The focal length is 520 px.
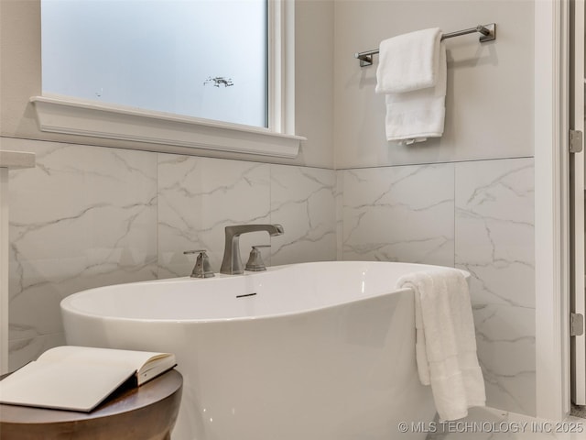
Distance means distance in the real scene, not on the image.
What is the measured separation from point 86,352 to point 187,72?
4.49 ft

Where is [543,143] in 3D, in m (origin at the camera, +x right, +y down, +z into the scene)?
(0.98, -0.30, 2.01)

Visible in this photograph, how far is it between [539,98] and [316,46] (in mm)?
1095

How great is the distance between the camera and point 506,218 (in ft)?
6.95

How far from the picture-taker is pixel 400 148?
244cm

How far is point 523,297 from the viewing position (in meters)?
2.08

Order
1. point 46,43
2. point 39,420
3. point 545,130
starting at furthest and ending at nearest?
point 545,130 > point 46,43 > point 39,420

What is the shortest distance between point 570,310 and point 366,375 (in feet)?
3.71

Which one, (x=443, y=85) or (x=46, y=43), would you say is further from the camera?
(x=443, y=85)

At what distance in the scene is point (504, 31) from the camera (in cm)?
211

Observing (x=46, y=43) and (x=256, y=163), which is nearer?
(x=46, y=43)

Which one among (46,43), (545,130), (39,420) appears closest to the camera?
(39,420)

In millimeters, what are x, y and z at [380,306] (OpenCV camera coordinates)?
(248, 246, 1464)

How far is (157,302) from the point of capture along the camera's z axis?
1.68 meters

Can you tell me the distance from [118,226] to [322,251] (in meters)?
1.14

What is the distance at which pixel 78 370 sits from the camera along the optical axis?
3.22 ft

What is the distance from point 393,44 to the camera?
2307mm

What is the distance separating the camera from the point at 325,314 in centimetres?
130

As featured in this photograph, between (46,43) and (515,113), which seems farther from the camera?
(515,113)

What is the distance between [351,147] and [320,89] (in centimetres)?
33

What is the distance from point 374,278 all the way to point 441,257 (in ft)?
1.16

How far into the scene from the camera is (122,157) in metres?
1.79

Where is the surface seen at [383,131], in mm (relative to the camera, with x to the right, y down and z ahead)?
(437, -428, 2500)
